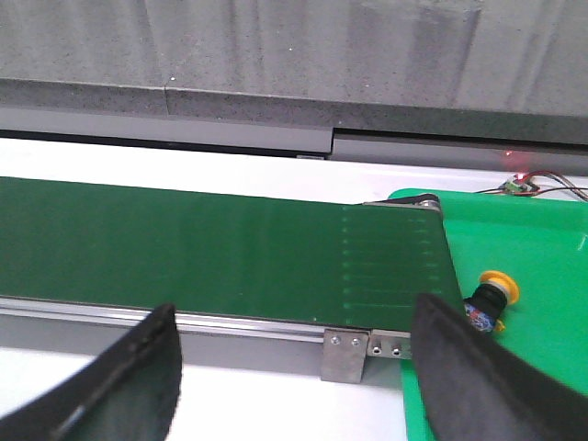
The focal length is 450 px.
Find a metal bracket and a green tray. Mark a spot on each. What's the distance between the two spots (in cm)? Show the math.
Metal bracket: pixel (344, 346), depth ~ 35.6 cm
Green tray: pixel (534, 239), depth ~ 52.7 cm
Difference across the image ~ 25.0 cm
Depth difference = 52.7 - 35.6 = 17.1 cm
Total distance = sqrt(difference across the image**2 + depth difference**2) = sqrt(25.0**2 + 17.1**2) = 30.3 cm
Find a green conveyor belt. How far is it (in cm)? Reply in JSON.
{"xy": [277, 259], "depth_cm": 40.0}
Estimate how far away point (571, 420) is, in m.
0.06
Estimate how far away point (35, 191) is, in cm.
45.7
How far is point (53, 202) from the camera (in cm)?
44.6
